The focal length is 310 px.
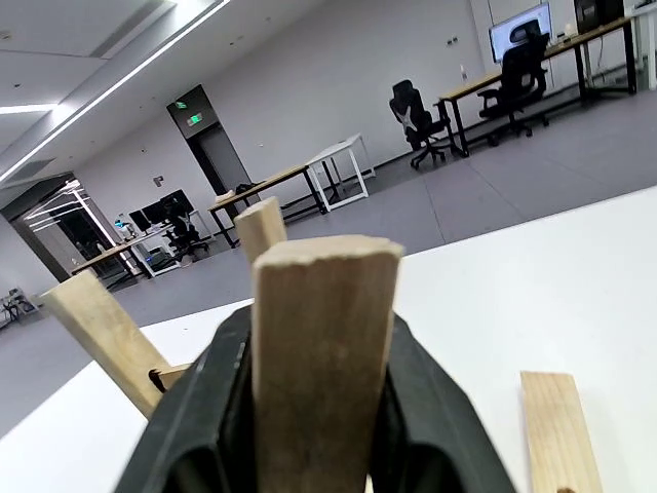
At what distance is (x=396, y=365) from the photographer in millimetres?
62

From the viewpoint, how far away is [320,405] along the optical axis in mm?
61

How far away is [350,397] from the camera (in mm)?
60

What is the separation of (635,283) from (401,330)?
0.326 metres

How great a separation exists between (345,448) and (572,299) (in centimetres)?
32.0

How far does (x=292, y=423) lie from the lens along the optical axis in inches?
2.42

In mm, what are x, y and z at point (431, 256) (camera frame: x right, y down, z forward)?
(154, -20, 449)

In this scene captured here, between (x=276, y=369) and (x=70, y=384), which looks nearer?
(x=276, y=369)

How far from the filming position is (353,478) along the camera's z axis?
6.6 centimetres

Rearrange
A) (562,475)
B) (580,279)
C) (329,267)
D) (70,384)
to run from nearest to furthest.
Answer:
1. (329,267)
2. (562,475)
3. (580,279)
4. (70,384)

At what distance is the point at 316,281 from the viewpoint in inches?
2.15

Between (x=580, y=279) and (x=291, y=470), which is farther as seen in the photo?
(x=580, y=279)

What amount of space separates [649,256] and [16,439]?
977 millimetres

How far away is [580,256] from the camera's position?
0.327 meters

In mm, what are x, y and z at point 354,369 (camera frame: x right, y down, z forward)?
(6, 19, 59)

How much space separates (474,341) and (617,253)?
0.559ft

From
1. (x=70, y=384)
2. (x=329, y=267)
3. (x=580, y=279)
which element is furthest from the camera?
(x=70, y=384)

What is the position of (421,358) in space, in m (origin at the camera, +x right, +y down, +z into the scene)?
(0.020, 0.018, 0.065)

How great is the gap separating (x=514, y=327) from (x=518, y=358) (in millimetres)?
39

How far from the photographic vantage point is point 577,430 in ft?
0.643

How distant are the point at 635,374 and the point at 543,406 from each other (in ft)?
0.225

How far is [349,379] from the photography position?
0.059m

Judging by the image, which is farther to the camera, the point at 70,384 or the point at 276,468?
the point at 70,384
